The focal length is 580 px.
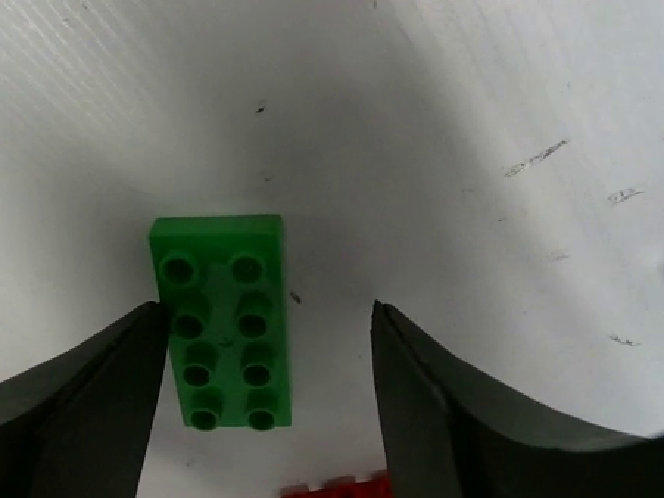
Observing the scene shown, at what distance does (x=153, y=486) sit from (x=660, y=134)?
0.18 metres

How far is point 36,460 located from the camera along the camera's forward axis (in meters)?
0.07

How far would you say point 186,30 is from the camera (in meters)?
0.12

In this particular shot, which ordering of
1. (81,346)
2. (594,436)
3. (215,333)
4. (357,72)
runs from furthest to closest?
(215,333) > (357,72) > (81,346) > (594,436)

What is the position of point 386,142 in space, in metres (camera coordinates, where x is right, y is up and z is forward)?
(0.012, 0.025, 0.135)

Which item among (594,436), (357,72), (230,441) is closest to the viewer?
(594,436)

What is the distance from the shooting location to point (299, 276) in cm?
15.2

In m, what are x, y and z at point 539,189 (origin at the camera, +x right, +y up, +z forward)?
(0.050, 0.014, 0.142)

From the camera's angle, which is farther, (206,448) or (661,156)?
(206,448)

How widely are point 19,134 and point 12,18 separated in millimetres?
26

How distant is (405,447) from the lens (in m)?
0.10

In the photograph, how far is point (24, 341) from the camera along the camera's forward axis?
0.524 ft

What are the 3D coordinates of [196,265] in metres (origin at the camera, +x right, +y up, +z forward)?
(-0.032, -0.004, 0.136)

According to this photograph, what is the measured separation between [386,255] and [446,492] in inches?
3.08

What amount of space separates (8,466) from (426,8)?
110 millimetres

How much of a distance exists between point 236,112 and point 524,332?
9.9 centimetres

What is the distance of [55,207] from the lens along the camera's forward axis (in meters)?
0.14

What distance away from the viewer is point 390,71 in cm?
12.7

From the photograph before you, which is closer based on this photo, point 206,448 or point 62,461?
point 62,461

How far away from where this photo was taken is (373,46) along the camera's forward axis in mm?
124

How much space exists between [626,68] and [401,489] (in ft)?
0.33

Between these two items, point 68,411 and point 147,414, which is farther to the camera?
point 147,414

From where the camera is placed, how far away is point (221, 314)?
0.15 metres
